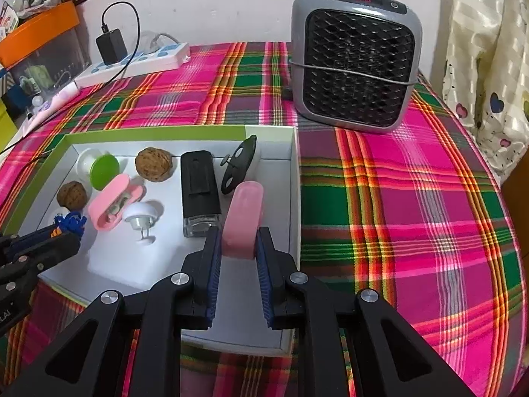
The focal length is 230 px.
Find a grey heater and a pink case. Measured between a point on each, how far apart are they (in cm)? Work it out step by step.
Grey heater: pixel (355, 42), depth ≈ 14.0 cm
Pink case: pixel (244, 216), depth ≈ 12.2 cm
Difference in the image plane ≈ 15.1 cm
Depth difference = 14.0 - 12.2 = 1.8 cm
Total distance = √(difference in the image plane² + depth difference²) = √(15.1² + 1.8²) = 15.2 cm
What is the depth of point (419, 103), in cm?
23.7
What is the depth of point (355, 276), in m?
0.121
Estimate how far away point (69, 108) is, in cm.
33.2
